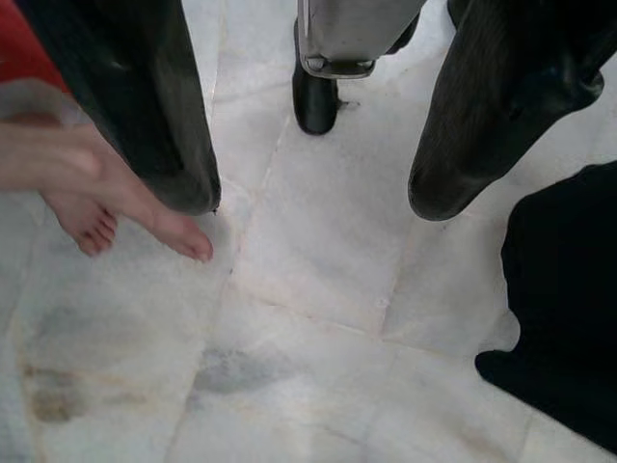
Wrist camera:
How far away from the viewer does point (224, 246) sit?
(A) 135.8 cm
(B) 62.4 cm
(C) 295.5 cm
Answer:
(B)
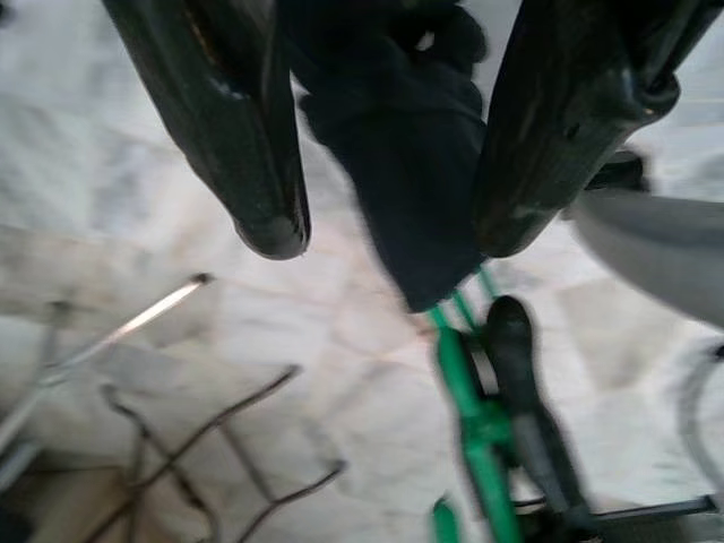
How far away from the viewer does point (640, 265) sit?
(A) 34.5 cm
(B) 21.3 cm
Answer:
(A)
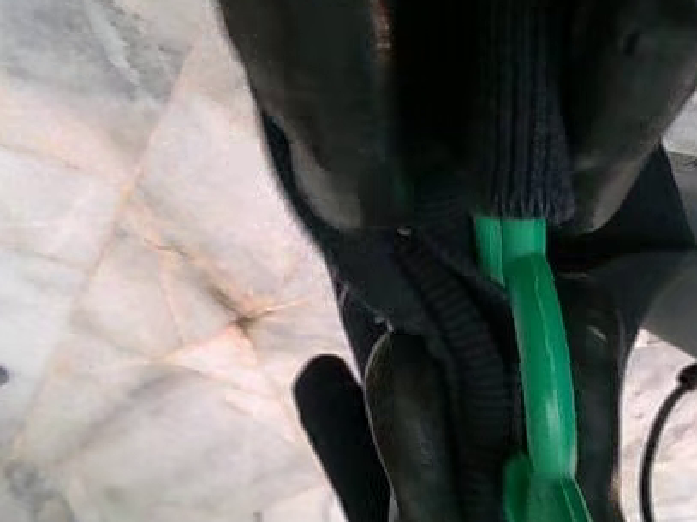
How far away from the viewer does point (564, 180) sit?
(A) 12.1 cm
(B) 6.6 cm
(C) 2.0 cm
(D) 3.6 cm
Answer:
(B)
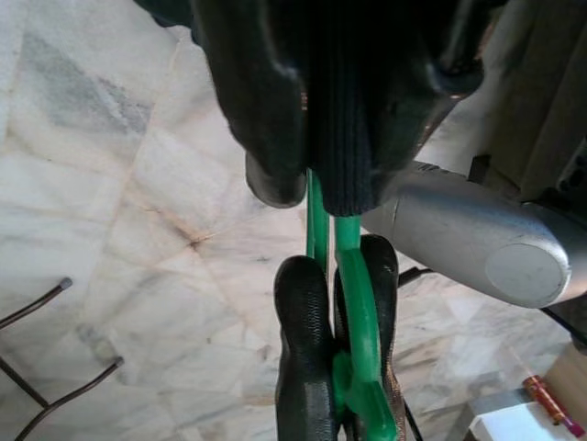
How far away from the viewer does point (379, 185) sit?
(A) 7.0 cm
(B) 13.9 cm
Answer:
(A)
